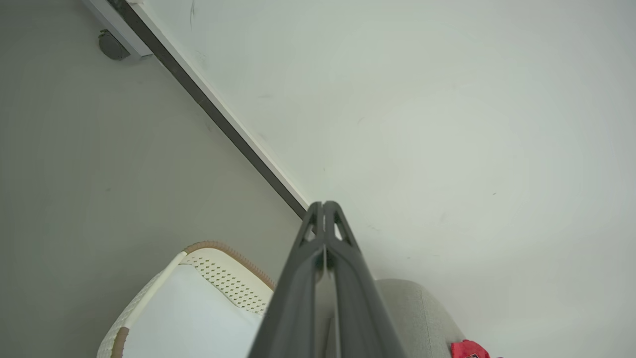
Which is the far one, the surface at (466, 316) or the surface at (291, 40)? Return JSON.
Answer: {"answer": "surface at (466, 316)"}
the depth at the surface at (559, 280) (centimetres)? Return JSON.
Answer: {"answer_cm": 85.9}
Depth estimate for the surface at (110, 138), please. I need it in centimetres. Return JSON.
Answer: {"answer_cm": 48.2}
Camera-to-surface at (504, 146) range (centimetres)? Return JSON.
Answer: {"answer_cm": 64.6}
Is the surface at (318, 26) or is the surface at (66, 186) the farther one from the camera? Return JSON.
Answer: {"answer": "surface at (318, 26)"}
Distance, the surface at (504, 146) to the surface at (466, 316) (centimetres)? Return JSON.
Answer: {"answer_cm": 82.0}
